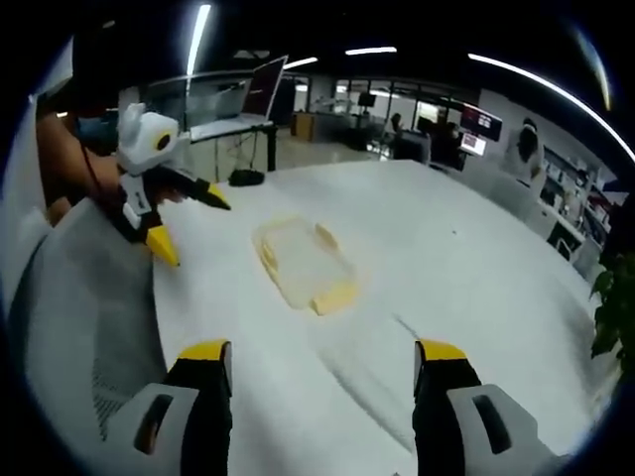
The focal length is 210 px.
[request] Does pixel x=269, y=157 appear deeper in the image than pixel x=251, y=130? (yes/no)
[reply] Yes.
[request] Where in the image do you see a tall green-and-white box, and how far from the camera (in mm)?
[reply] Tall green-and-white box not visible.
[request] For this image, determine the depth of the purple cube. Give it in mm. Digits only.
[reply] No purple cube in this image.
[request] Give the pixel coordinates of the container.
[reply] x=301, y=260
